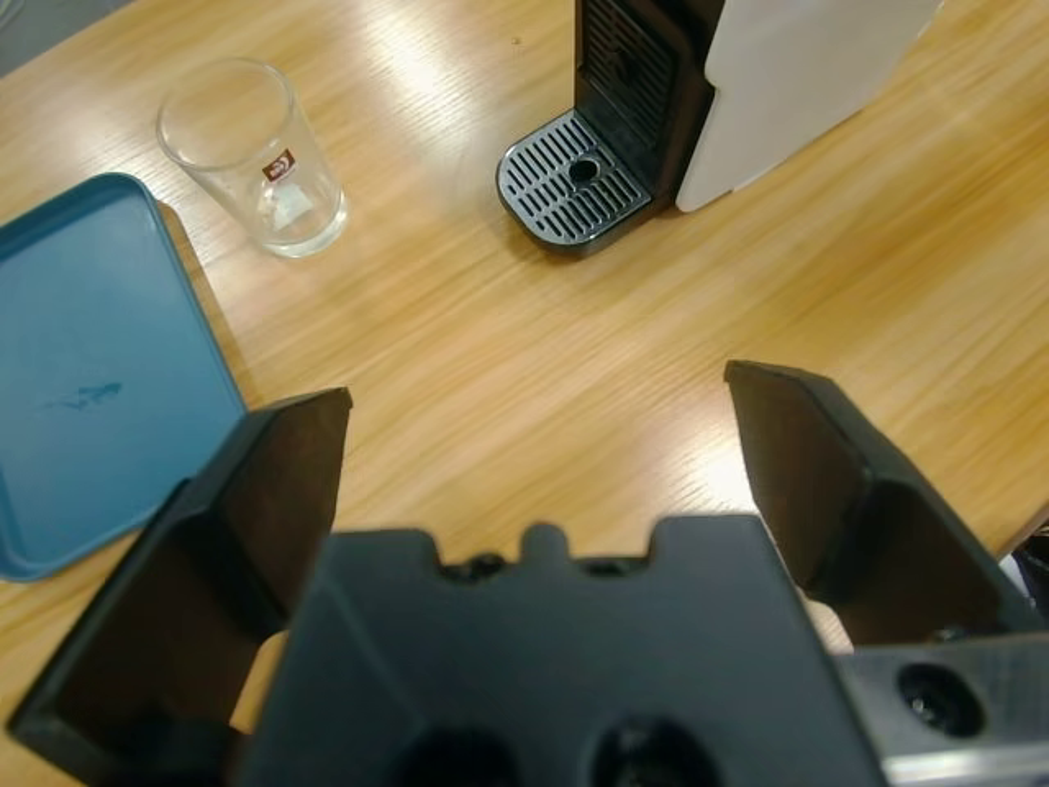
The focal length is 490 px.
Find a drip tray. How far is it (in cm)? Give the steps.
Position in the image: (566, 187)
Opposite edges: (524, 140), (611, 238)
Span in the image = √((611 - 524)² + (238 - 140)²) = 131 px
True span ≈ 8.5 cm
Depth = focal length · true span / span in the image = 490 · 8.5 / 131 = 31.8 cm
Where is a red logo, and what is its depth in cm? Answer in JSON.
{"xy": [282, 164], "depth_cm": 25.5}
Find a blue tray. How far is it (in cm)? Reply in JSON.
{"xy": [118, 392], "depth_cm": 30.1}
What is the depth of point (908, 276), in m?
0.315
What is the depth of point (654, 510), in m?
0.284
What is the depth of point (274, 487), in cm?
8.7
